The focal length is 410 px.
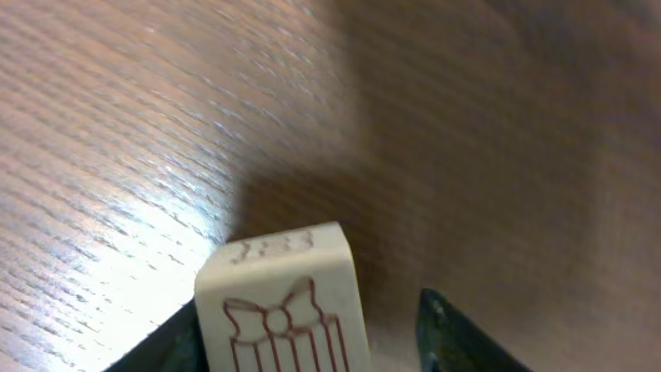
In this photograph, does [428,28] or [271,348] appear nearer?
[271,348]

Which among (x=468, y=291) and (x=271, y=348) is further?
(x=468, y=291)

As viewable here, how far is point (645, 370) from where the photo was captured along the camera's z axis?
112 mm

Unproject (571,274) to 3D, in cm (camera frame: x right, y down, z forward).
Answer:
(6.3, 2.3, 10.9)

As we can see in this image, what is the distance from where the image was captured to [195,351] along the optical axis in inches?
2.97

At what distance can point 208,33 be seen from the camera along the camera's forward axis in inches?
3.87

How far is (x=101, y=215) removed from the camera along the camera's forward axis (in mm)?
99

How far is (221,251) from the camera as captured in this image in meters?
0.09

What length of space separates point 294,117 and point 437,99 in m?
0.04

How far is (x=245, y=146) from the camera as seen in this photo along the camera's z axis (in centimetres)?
10.1

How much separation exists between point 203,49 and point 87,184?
1.77 inches

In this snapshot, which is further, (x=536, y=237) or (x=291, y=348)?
(x=536, y=237)

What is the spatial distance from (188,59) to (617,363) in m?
0.14

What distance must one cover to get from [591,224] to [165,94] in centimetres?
11.4

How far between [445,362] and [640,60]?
9.2 cm

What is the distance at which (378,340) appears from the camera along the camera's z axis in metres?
0.11

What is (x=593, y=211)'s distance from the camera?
4.25 inches

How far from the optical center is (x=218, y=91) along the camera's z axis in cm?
9.9

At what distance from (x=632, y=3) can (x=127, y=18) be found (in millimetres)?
128

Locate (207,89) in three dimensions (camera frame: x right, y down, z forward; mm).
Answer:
(-31, -24, 99)

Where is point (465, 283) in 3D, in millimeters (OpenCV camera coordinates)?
(35, 25, 107)
